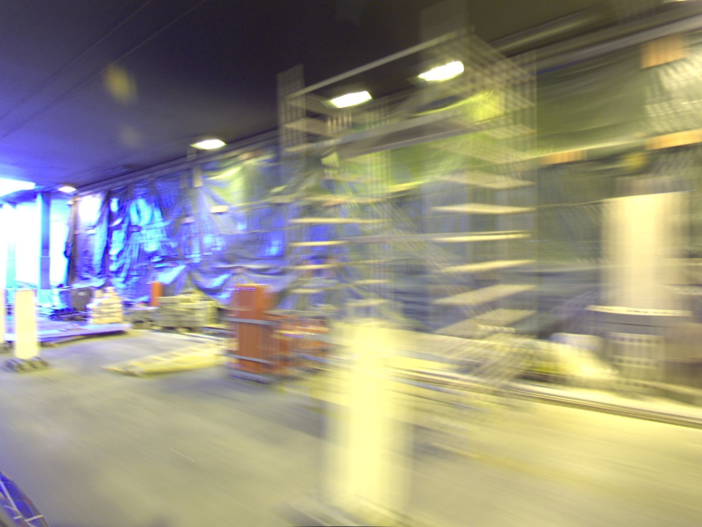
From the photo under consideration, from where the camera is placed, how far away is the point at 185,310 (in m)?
10.2

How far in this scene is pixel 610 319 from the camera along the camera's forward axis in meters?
5.31

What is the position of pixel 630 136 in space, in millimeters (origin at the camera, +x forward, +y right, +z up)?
(5591, 3537, 1560)

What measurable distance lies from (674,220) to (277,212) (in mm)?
7099

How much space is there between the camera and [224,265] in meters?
10.8

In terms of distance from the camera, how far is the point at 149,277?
42.9ft

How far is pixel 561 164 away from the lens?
20.0ft

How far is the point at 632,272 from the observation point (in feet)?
17.8

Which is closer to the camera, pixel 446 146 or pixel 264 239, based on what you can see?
pixel 446 146

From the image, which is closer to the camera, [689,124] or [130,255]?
[689,124]

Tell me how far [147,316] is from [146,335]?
1193 mm

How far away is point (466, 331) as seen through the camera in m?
6.78

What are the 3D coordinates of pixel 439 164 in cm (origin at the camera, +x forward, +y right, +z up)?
(728, 146, 159)

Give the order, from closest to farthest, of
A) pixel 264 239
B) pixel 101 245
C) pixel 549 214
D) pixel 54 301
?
pixel 549 214, pixel 264 239, pixel 101 245, pixel 54 301

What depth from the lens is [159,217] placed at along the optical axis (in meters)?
12.7

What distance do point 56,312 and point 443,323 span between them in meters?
13.9

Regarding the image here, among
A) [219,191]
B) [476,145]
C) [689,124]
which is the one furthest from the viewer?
[219,191]

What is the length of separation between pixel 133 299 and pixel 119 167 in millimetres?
3847

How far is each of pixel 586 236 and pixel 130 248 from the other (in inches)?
504

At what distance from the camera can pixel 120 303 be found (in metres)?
11.7

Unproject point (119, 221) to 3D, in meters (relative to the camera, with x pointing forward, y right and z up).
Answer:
(14.42, -7.71, 1.33)

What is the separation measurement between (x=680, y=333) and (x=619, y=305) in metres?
0.71

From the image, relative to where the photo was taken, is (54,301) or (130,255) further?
(54,301)
